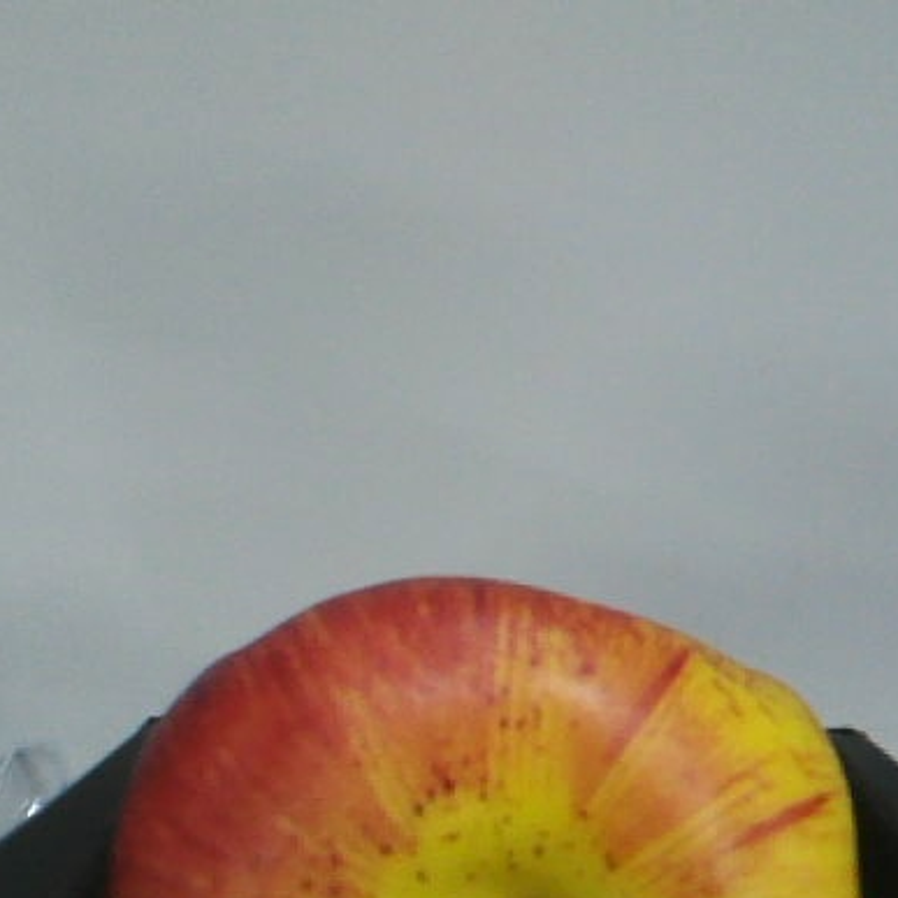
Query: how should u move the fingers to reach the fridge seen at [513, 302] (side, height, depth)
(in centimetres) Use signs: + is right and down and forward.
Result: 0.3, -3.2, 11.2
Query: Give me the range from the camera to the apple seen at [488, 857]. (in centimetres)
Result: 8.5
